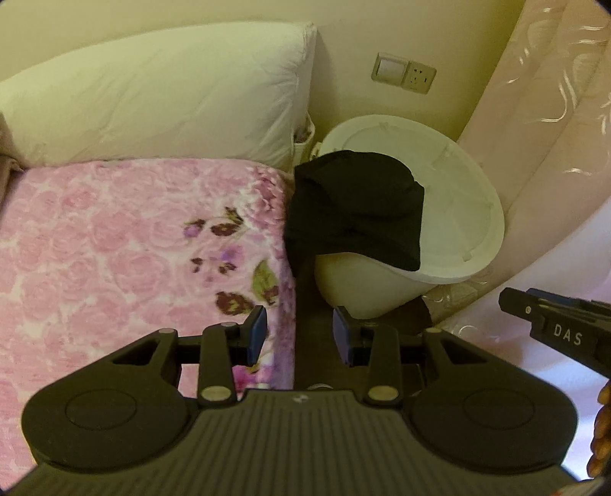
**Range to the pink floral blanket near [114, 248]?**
Approximately 48.5 centimeters.

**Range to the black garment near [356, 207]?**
Approximately 46.8 centimeters.

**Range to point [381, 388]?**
Approximately 6.3 centimeters.

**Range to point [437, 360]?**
Approximately 7.2 centimeters.

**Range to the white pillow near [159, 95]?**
Approximately 48.5 centimeters.

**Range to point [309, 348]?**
Approximately 98.2 centimeters.

